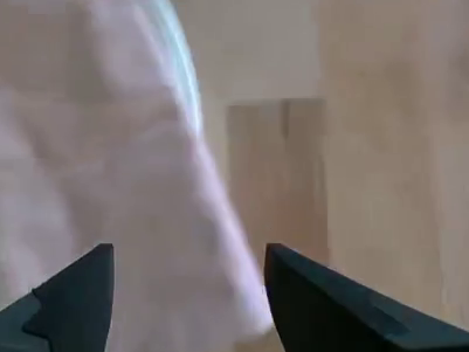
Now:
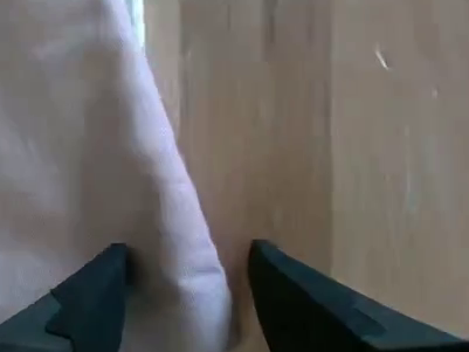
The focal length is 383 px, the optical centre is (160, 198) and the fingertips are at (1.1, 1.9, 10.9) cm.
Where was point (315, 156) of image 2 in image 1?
[315, 209]
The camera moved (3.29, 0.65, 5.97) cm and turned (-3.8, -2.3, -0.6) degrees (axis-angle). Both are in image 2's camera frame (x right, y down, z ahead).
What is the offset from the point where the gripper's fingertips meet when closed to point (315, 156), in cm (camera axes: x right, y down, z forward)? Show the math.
Match in image 1: (315, 209)
Lens distortion: small, but the point shifts too little to triangulate reliably
Depth by eye ~ 10.9 cm
Right of the camera = (x - centre x) * depth / focal length = (315 - 160) * 10.9 / 383 = 4.4 cm
Down from the camera = (y - centre y) * depth / focal length = (156 - 198) * 10.9 / 383 = -1.2 cm
From the fingertips = (right, down, depth) - fingertips = (4.4, -1.2, 10.9) - (1.1, 1.9, 10.9) = (3.3, -3.1, 0.0) cm
Is that point where the fingertips would close? no
